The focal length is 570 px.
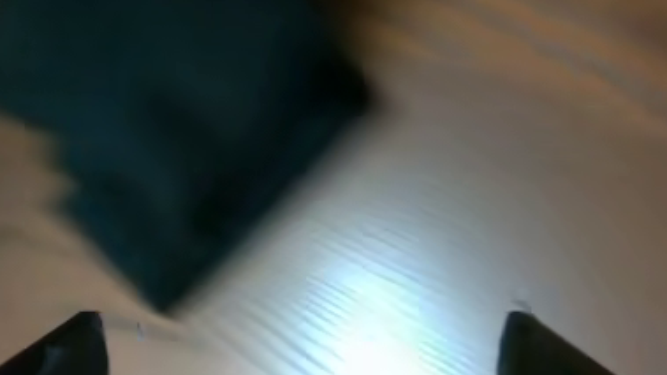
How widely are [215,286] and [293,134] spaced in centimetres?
9.8

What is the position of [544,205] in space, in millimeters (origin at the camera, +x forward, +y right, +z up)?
(235, 84, -7)

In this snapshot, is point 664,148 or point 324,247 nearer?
point 664,148

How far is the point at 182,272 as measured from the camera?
29.8 cm

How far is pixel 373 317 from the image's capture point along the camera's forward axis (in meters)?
0.271

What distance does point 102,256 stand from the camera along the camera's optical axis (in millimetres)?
312

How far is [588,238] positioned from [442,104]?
0.078 m

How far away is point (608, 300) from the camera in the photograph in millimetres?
230

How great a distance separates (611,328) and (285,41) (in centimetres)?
17.6

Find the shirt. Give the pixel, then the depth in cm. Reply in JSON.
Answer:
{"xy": [166, 99], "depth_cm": 26.6}

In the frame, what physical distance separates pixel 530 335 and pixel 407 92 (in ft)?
0.582

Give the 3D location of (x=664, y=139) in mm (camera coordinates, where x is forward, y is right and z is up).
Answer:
(216, 121, 18)

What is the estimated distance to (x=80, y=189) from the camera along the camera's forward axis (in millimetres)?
305

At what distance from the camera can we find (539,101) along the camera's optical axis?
231 millimetres

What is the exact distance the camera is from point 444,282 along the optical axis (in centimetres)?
25.5

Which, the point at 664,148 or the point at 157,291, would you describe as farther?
the point at 157,291

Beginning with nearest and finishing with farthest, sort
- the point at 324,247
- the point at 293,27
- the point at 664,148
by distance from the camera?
the point at 664,148
the point at 293,27
the point at 324,247

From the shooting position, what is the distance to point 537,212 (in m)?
0.237
